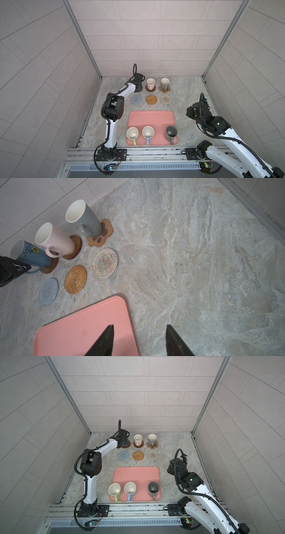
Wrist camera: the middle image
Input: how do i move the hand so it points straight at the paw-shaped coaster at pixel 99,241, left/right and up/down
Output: 5.8 in to the left, then 0.7 in up
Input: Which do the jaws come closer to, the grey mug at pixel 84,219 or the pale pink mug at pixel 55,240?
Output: the grey mug
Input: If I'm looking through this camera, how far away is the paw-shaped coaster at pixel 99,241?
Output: 15.6 in
